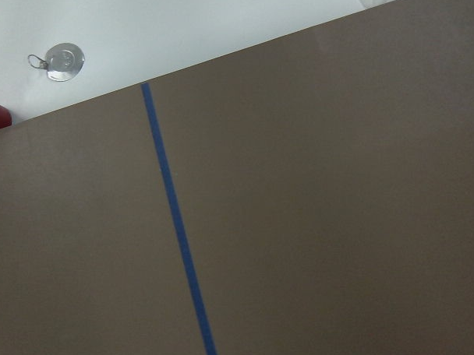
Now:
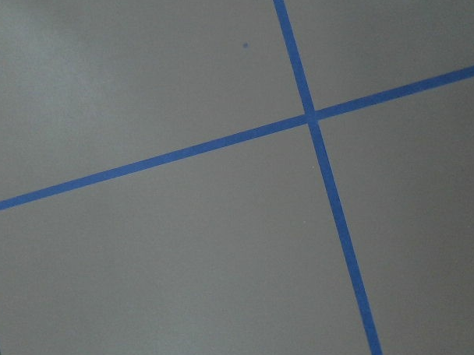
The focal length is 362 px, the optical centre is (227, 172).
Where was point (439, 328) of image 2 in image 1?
out of view
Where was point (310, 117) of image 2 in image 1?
out of view
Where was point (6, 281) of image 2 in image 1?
out of view
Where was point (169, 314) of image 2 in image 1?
out of view
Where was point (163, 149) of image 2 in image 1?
out of view
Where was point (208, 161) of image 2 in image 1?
out of view
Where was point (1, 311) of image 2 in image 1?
out of view
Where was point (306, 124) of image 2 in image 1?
out of view
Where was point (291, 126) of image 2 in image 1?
out of view
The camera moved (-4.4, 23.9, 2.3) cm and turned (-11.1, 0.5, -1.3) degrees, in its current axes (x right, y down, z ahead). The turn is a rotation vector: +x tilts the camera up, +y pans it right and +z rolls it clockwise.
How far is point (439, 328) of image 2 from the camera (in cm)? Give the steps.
Match in image 1: out of view, so can't triangulate
Depth ≈ 33.9 cm
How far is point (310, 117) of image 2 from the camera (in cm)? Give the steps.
Match in image 1: out of view, so can't triangulate
Depth ≈ 36.1 cm
